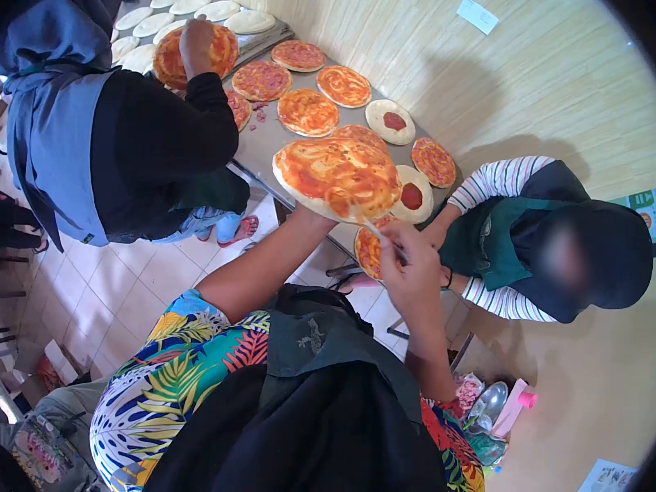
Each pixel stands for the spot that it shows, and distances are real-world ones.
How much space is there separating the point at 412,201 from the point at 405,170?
0.109 m

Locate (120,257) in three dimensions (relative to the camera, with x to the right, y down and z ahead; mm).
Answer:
(-1208, 52, 1107)

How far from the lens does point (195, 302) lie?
0.297 meters

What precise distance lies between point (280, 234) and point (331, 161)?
0.138 meters

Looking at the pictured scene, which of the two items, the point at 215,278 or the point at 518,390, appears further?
the point at 518,390

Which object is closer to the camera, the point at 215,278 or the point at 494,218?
the point at 215,278

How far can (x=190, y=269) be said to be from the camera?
1203 millimetres

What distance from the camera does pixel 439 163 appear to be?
84.0 cm

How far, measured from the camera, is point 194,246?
1.252 meters

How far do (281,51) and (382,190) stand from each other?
0.810m

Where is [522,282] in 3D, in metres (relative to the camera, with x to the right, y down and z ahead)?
(0.498, 0.085, 0.498)

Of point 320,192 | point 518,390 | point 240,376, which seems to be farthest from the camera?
point 518,390

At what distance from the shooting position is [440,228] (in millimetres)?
658

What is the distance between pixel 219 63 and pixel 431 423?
73.5cm

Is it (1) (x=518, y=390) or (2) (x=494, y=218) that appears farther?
(1) (x=518, y=390)

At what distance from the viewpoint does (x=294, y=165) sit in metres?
0.339

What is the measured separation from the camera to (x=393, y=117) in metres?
0.809

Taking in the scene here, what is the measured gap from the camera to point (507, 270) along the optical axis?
0.513 metres

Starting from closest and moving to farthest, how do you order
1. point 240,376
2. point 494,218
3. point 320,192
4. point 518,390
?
1. point 240,376
2. point 320,192
3. point 494,218
4. point 518,390

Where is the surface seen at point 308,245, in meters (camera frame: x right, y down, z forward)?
(-0.027, -0.001, 0.343)

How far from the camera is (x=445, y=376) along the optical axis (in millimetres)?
310

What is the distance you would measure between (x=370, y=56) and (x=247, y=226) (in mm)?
1019

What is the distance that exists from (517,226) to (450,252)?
33.0 centimetres
